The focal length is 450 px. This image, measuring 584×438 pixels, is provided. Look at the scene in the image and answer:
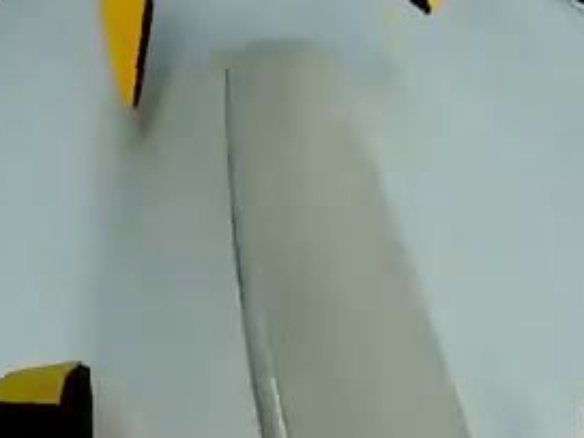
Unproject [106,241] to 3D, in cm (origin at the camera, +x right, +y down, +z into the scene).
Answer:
(-7.9, 1.1, 18.2)

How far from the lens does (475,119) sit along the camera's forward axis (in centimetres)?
23.8

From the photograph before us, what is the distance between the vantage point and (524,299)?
0.171 metres

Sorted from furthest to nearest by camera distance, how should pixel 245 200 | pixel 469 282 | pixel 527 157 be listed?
pixel 527 157 > pixel 245 200 > pixel 469 282

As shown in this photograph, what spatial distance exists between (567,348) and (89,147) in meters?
0.240

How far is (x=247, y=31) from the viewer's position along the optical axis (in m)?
0.283

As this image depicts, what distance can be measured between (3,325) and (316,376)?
0.126 m

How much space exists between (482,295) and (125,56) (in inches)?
6.95

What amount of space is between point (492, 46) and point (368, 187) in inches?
7.07

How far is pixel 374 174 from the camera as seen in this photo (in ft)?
0.689

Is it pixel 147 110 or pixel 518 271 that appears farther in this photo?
pixel 147 110

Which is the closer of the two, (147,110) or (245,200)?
(245,200)

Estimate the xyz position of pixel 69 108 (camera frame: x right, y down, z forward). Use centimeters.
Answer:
(-12.8, -5.9, 23.1)

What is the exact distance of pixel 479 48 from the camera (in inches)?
11.30

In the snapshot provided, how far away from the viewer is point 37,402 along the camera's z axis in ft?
0.285

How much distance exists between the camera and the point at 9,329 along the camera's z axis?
0.153m

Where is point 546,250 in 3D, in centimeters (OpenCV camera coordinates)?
(11.6, 1.7, 18.5)

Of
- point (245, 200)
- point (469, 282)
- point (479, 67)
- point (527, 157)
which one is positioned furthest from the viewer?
point (479, 67)

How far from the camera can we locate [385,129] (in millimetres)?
229

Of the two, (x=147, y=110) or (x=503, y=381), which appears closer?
(x=503, y=381)

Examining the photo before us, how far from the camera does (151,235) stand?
185 mm

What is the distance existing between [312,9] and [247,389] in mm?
263

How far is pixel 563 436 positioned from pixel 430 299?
0.079 metres
